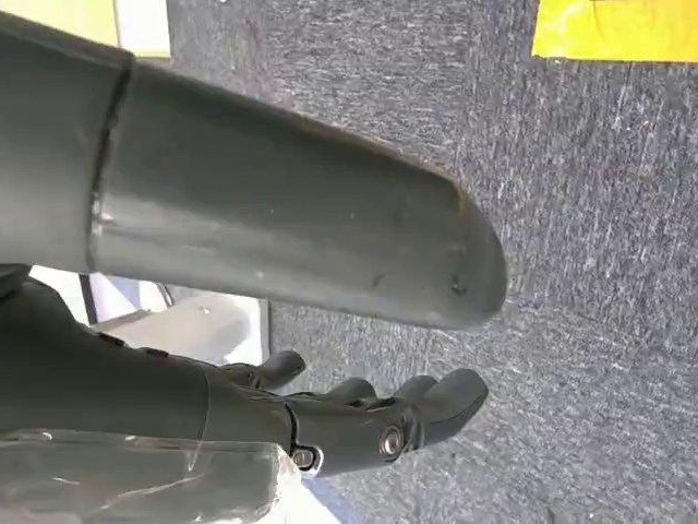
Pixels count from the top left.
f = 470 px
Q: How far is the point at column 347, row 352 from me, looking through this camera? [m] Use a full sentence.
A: The point at column 347, row 352 has a depth from the camera of 1.062 metres.
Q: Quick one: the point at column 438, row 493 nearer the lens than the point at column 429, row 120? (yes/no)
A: No
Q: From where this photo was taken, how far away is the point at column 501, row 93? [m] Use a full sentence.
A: The point at column 501, row 93 lies at roughly 0.639 metres from the camera.
